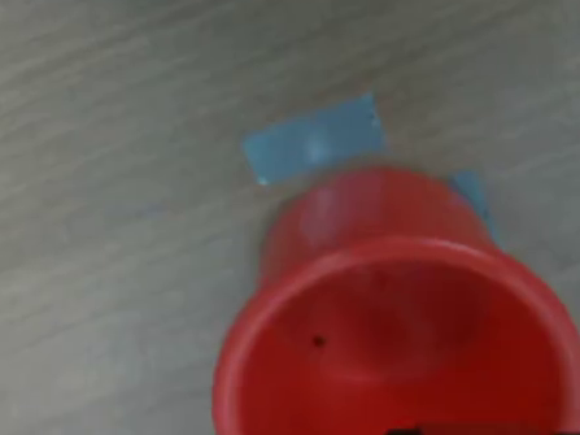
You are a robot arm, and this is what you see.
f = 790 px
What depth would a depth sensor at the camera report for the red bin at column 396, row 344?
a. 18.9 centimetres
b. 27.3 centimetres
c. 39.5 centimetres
b
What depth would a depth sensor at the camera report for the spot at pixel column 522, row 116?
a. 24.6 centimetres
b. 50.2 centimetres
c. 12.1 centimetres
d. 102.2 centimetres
a
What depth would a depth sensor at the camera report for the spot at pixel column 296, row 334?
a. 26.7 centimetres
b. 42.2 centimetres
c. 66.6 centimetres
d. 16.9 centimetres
a
